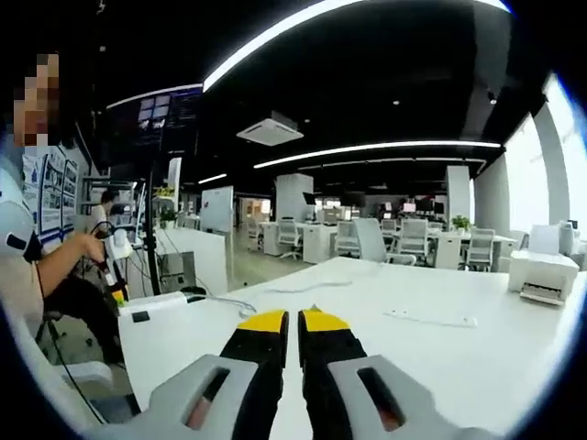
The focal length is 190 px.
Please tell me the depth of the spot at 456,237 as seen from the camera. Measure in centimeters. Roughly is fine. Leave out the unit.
211
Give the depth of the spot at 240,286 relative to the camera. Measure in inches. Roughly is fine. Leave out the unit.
98
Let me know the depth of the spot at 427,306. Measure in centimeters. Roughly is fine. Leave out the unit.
45
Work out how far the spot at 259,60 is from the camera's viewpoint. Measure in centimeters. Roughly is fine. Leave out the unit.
163
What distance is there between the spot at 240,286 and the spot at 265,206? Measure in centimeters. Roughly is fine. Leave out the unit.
302
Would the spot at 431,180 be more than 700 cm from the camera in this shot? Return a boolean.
false
